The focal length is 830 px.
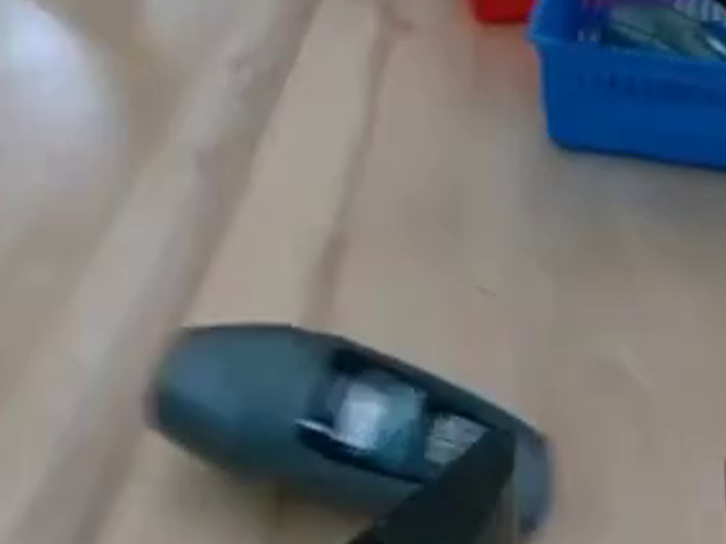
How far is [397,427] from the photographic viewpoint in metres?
0.222

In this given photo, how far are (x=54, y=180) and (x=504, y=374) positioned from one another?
0.211 meters

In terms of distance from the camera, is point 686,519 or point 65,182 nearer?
point 686,519

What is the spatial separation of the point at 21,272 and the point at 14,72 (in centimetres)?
16.2

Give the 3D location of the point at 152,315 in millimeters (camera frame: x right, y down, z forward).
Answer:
(-71, 16, 312)

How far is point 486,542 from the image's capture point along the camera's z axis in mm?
77

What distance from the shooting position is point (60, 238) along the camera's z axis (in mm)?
348

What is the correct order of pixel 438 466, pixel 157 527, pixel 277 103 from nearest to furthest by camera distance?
1. pixel 438 466
2. pixel 157 527
3. pixel 277 103

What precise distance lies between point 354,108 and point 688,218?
0.172 m

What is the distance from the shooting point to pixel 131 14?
507 mm

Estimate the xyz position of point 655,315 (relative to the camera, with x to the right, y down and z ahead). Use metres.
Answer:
(0.109, 0.016, 0.298)

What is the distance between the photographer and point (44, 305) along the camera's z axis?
319 mm

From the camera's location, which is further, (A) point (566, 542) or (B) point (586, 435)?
(B) point (586, 435)

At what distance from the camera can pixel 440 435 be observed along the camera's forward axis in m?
0.223

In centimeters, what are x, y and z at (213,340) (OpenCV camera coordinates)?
(-3.9, 1.9, 23.9)

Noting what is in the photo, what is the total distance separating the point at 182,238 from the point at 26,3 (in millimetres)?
247

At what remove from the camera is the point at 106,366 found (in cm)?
29.4

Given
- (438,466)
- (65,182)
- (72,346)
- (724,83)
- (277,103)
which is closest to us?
(438,466)

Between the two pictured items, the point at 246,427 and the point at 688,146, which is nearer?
the point at 246,427

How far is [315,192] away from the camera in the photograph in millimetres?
368

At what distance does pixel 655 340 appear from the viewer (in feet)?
0.945

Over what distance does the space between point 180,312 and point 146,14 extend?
0.257m

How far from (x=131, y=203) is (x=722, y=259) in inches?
9.49
